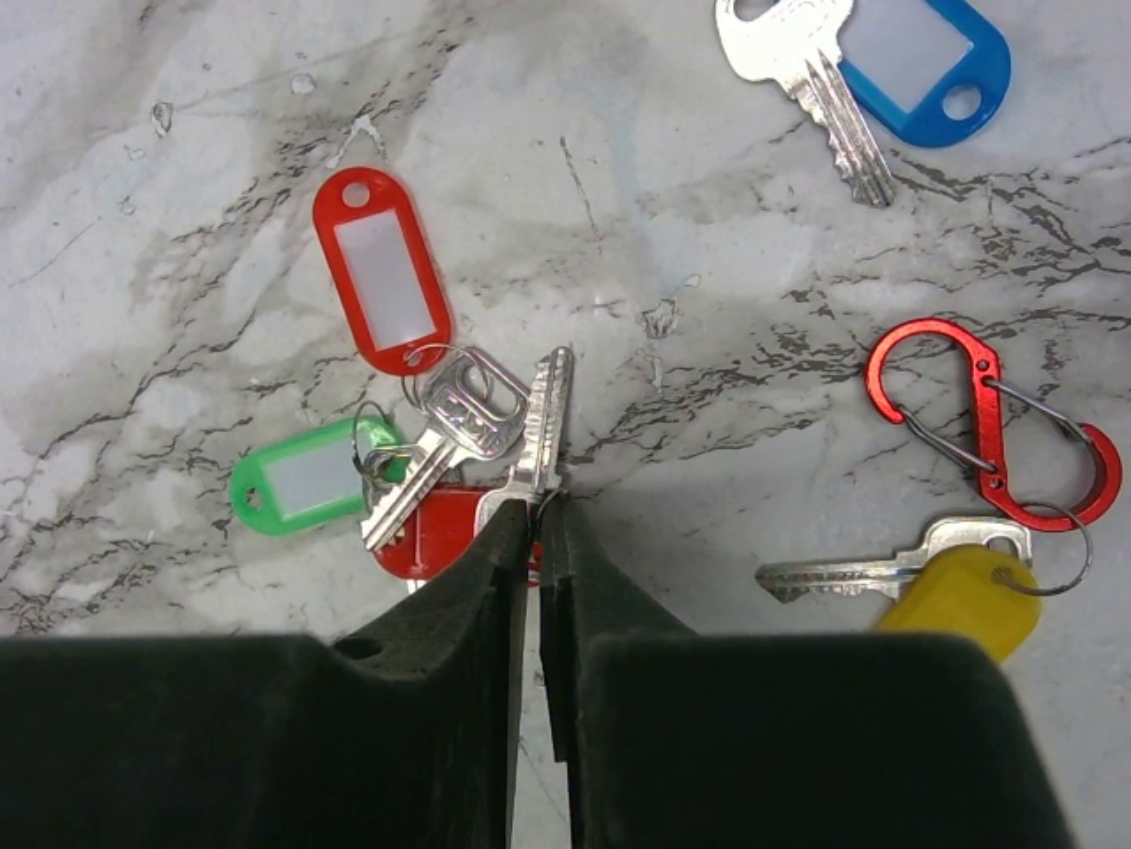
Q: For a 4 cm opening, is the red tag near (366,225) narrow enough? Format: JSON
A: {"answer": true}
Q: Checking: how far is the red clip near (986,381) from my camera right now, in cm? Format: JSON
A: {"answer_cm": 13.0}
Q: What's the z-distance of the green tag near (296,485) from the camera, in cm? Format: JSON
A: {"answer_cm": 17.3}
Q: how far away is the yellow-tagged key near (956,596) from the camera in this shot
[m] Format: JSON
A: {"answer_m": 0.138}
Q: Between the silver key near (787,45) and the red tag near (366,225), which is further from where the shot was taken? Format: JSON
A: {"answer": "red tag"}
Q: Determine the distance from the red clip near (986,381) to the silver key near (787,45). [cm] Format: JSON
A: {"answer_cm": 7.5}
